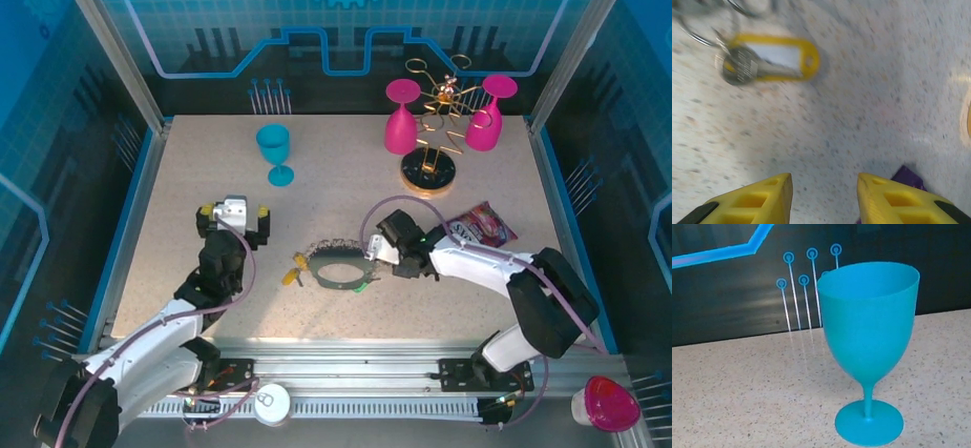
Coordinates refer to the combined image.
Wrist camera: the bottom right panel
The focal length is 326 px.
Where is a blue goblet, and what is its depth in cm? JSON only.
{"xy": [869, 336], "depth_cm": 25.8}
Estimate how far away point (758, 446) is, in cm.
37.1
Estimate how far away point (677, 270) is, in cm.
53.5
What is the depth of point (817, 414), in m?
0.40
